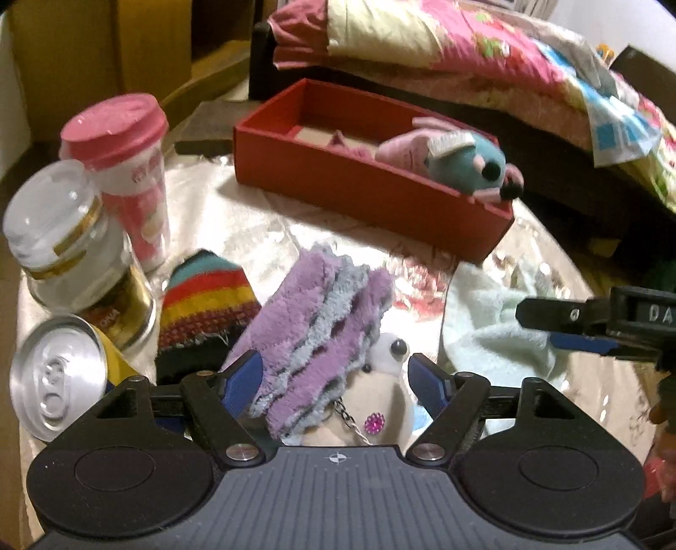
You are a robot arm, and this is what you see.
### What distance separates the surface at 566,232 from the surface at 459,28?
(A) 0.379 metres
(B) 0.536 metres
(C) 1.071 metres
(D) 0.758 metres
(D)

### Of the two, the surface at 217,300 and the surface at 432,313, which is closest to the camera?
(A) the surface at 432,313
(B) the surface at 217,300
(B)

### Please tell me the depth of the surface at 459,28 as seen from the camera.
(A) 0.221 metres
(B) 0.653 metres
(C) 1.122 metres
(D) 0.380 metres
(D)

### When you look at this picture and think about how far things are from the camera, which would you say is nearer, the surface at 566,232 or the surface at 177,398?
(A) the surface at 566,232
(B) the surface at 177,398
(B)

